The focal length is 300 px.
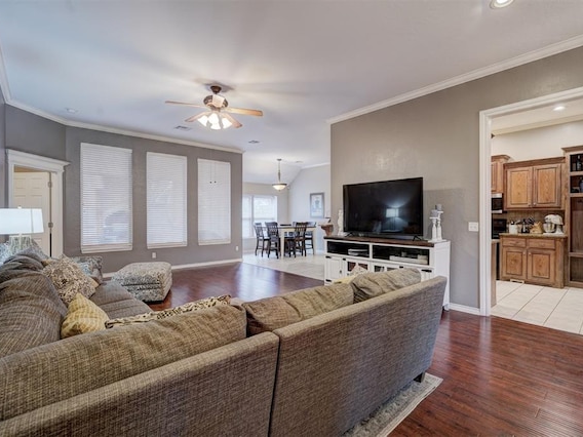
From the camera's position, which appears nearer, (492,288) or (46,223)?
(492,288)

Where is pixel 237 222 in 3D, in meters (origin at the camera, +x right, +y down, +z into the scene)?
(-1.36, 0.09, 7.83)

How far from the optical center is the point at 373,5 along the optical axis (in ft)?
7.97

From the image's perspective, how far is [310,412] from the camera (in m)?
1.39

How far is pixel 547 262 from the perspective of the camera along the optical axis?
4712 mm

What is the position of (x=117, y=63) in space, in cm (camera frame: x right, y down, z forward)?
(-191, -171, 342)

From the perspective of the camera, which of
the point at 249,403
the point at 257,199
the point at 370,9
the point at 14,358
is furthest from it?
the point at 257,199

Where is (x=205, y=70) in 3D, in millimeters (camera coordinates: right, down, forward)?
(-981, -1710, 3539)

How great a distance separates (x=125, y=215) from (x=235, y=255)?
2668 millimetres

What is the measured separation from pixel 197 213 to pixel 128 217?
1414 millimetres

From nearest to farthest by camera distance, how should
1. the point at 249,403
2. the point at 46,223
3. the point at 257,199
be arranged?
1. the point at 249,403
2. the point at 46,223
3. the point at 257,199

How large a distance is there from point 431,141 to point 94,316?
160 inches

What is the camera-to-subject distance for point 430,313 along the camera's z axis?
2.01 m

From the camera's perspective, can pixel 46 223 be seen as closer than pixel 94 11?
No

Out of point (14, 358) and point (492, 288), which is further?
point (492, 288)

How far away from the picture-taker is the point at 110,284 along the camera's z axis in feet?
11.5

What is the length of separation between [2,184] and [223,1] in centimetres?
401

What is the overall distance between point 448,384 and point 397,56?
3104 millimetres

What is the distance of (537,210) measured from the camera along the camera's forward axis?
16.9 feet

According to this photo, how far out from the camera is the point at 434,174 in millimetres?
3982

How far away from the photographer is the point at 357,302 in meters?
1.76

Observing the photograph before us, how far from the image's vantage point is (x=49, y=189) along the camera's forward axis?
551 cm

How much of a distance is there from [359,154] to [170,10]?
322 cm
